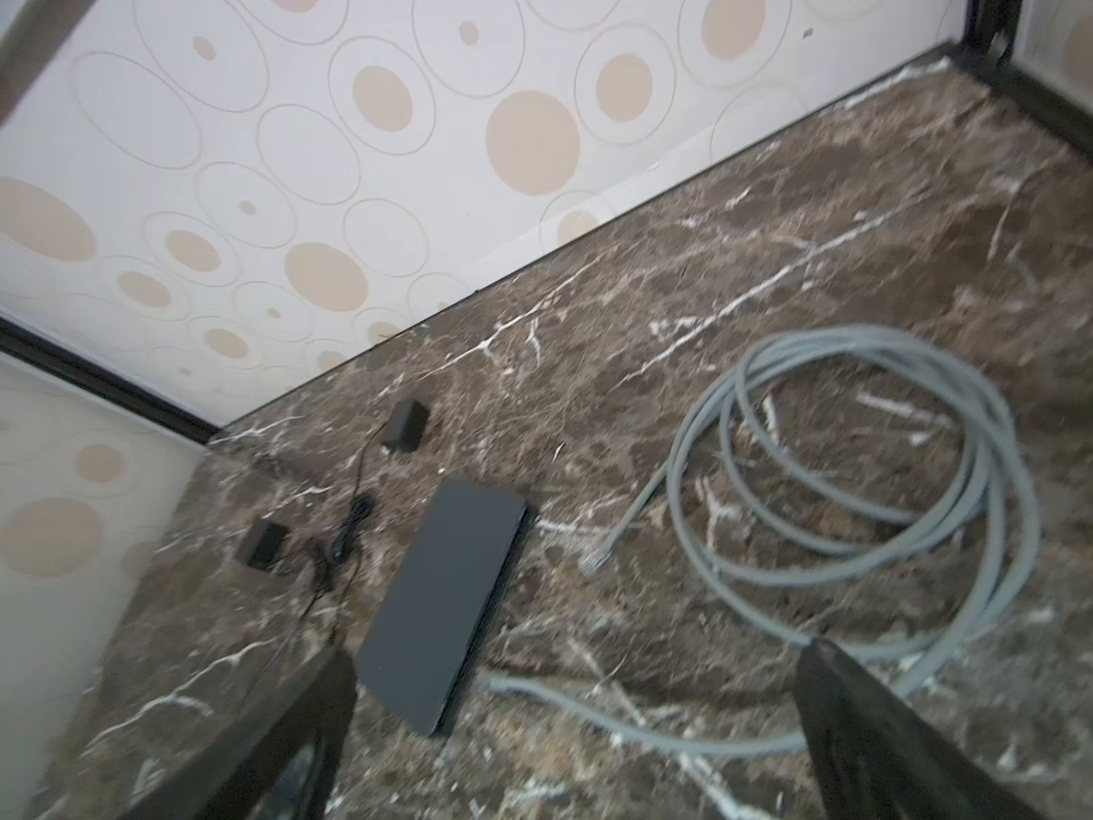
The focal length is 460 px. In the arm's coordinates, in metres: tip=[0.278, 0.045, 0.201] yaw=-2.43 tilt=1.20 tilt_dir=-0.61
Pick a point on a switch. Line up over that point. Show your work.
Switch: pixel (444, 603)
Spot straight below the gripper: (786, 735)
Error right in the image ≈ -0.213 m
Error up in the image ≈ 0.084 m
Image right, in the arm's axes = (cos(yaw), sin(yaw)) = (cos(-2.43), sin(-2.43)) = (-0.757, -0.653)
Image up, in the arm's axes = (-sin(yaw), cos(yaw)) = (0.653, -0.757)
Move = error right × image right + error up × image up = -0.213 × (-0.757, -0.653) + 0.084 × (0.653, -0.757) = (0.216, 0.076) m
Goal = tip + move = (0.278, 0.045) + (0.216, 0.076) = (0.494, 0.121) m
Length of the move = √(0.216² + 0.076²) = 0.229 m
Lined up to begin with (within 0.02 m)? 0.229 ≥ 0.02, so no
